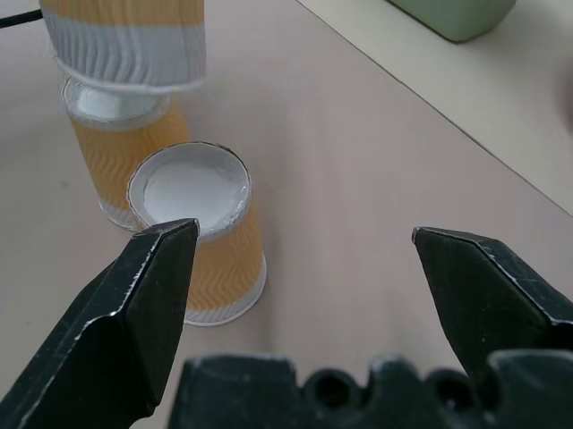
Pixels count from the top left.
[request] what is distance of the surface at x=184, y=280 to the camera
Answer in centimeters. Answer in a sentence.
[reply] From the viewpoint of this photo, the surface at x=184, y=280 is 9 centimeters away.
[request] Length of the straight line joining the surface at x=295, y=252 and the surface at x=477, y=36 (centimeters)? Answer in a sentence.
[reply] A straight line from the surface at x=295, y=252 to the surface at x=477, y=36 would be 37 centimeters long.
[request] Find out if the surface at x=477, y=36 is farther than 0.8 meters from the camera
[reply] nope
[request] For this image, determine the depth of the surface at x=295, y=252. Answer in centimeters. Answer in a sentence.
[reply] Along the camera's viewing axis, the surface at x=295, y=252 is 23 centimeters out.
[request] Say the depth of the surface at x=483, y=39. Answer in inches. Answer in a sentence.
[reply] Relative to the camera, the surface at x=483, y=39 sits at a depth of 16 inches.
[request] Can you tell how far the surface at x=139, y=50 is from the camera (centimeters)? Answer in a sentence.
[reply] Seen from the camera, the surface at x=139, y=50 lies at a depth of 13 centimeters.
